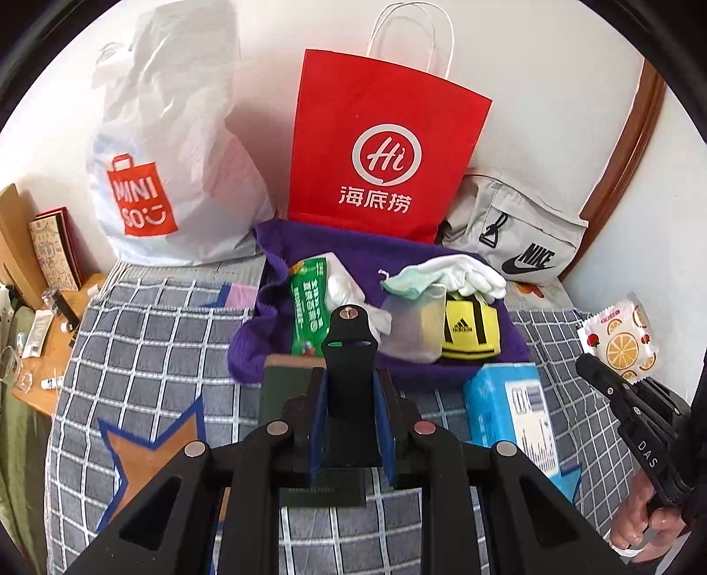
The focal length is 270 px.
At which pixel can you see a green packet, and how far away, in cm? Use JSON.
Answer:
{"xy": [309, 305], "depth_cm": 28.6}

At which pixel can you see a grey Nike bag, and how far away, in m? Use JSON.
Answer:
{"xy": [522, 235], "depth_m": 0.377}

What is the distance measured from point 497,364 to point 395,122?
291mm

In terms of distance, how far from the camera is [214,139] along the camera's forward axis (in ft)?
0.635

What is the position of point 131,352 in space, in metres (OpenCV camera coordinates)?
(-0.245, 0.050, 0.232)

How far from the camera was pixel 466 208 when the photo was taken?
389mm

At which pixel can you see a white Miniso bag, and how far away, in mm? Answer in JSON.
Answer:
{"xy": [168, 155], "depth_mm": 176}

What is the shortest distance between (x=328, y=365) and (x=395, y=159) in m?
0.275

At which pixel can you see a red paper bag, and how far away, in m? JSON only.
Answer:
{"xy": [380, 155], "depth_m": 0.289}

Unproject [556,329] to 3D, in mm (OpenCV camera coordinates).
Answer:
(399, 41, 408)

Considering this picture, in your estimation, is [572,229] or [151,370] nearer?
[151,370]

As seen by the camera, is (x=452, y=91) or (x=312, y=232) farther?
(x=312, y=232)

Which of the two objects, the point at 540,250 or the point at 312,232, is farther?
the point at 540,250

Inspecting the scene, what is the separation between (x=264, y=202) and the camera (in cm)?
33.2

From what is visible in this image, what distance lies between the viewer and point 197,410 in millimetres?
220

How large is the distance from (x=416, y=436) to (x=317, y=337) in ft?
0.659

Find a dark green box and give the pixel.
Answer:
[283,394]

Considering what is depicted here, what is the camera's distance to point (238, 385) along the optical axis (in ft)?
0.798

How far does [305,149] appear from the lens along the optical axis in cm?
28.0

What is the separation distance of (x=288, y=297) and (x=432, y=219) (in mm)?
234

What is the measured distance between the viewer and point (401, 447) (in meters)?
0.073

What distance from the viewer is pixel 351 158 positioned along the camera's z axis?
292mm

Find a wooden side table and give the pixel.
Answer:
[49, 336]
